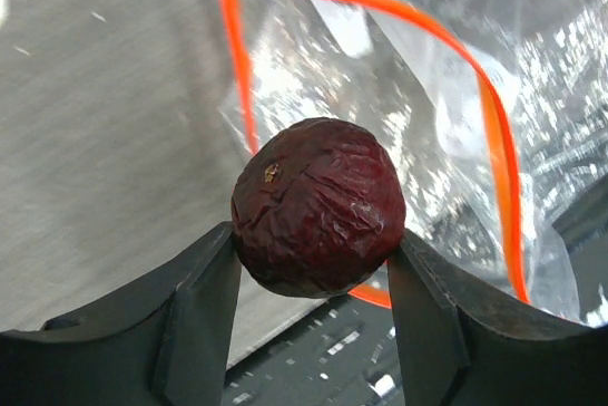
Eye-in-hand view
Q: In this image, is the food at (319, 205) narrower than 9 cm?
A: Yep.
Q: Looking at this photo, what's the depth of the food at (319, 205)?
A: I'd estimate 11.8 cm.
